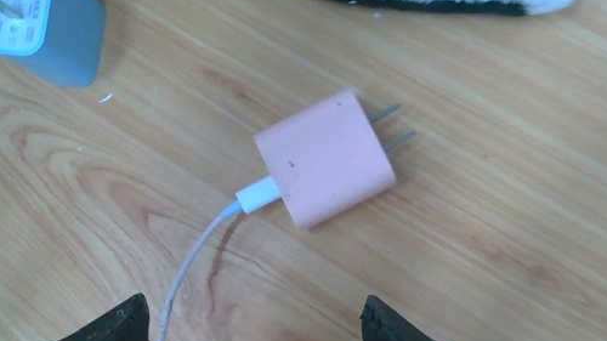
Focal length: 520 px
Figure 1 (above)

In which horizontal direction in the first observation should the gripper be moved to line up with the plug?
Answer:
Left
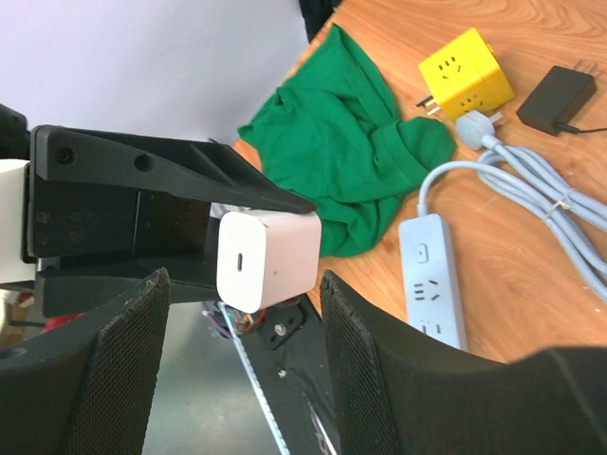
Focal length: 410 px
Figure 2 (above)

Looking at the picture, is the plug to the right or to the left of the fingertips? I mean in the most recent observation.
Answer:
Right
